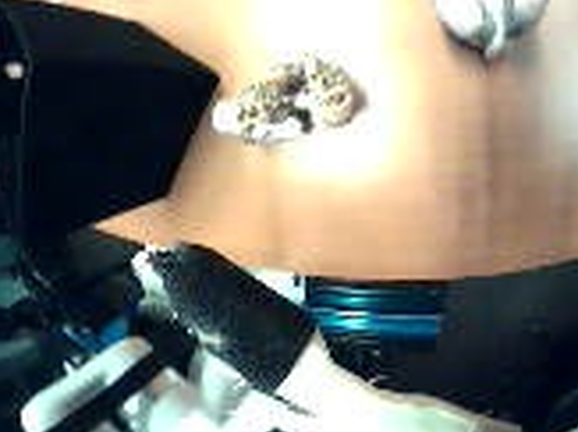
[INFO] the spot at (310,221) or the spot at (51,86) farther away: the spot at (310,221)
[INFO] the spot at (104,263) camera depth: 93.8 inches
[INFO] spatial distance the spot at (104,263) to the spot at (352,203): 111.1 inches
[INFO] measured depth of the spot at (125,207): 15.8 inches
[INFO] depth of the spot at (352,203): 14.5 inches
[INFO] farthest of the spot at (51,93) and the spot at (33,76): the spot at (51,93)
